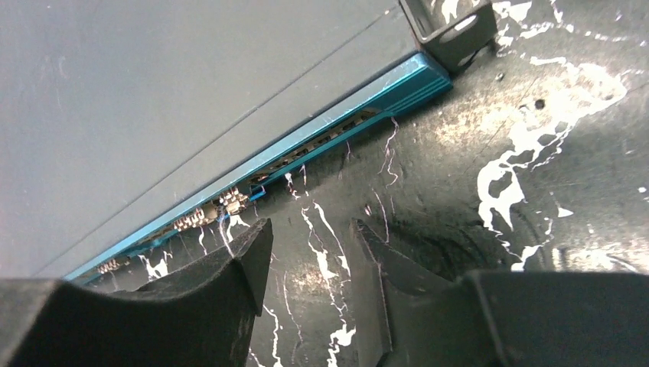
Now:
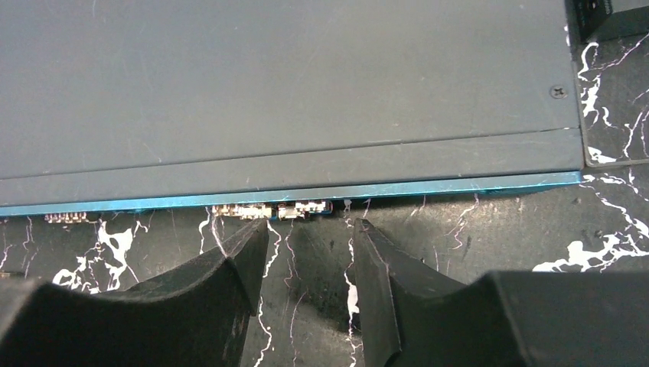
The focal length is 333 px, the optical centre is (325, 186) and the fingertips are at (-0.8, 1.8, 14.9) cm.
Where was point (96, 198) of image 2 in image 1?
[107, 246]
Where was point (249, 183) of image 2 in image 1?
[177, 196]
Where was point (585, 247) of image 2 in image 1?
[529, 125]
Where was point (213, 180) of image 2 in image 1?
[156, 204]
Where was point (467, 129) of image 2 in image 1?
[301, 67]
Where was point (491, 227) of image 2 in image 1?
[419, 146]
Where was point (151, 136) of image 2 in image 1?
[116, 186]
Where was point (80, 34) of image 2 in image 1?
[60, 128]
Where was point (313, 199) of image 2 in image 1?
[223, 191]
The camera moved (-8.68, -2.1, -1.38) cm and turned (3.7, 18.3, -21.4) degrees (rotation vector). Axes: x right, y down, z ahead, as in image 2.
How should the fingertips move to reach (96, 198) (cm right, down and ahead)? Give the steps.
Match in image 1: (107, 246)
Lens distortion: small
With the camera's turn undone = (107, 246) rotated by (-3.7, -18.3, 21.4) degrees = (-110, 154)
Disparity in x = -110 − 96 = -206 px
Pixels from centre = -110 − 325 = -435 px
Depth = (focal length × move right − pixels from centre × move ahead) ÷ disparity = (333 × (-8.68) − (-435) × (-1.38)) ÷ (-206) = (-2890.44 − 600.3) ÷ (-206) = -3490.74 ÷ (-206) = 16.9 cm
Right of the camera ≈ -11.8 cm
Down from the camera ≈ 0.6 cm
From the fingertips = (right, down, depth) − fingertips = (-11.8, 0.6, 16.9) − (-0.8, 1.8, 14.9) = (-11.0, -1.2, 2.0) cm
Is that point where the fingertips would close? no
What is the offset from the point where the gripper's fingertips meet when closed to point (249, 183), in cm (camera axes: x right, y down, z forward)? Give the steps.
Match in image 1: (177, 196)
Lens distortion: small
With the camera's turn undone = (177, 196) rotated by (-3.7, -18.3, 21.4) degrees = (30, 132)
Disparity in x = 30 − 249 = -219 px
Pixels from centre = 30 − 325 = -295 px
Depth = (focal length × move right − pixels from centre × move ahead) ÷ disparity = (333 × (-8.68) − (-295) × (-1.38)) ÷ (-219) = (-2890.44 − 407.1) ÷ (-219) = -3297.54 ÷ (-219) = 15.1 cm
Right of the camera = (x − centre x) × depth ÷ focal length = (249 − 325) × 15.1 ÷ 333 = -3.4 cm
Down from the camera = (y − centre y) × depth ÷ focal length = (183 − 186) × 15.1 ÷ 333 = -0.1 cm
From the fingertips = (right, down, depth) − fingertips = (-3.4, -0.1, 15.1) − (-0.8, 1.8, 14.9) = (-2.6, -1.9, 0.2) cm
Is that point where the fingertips would close? no
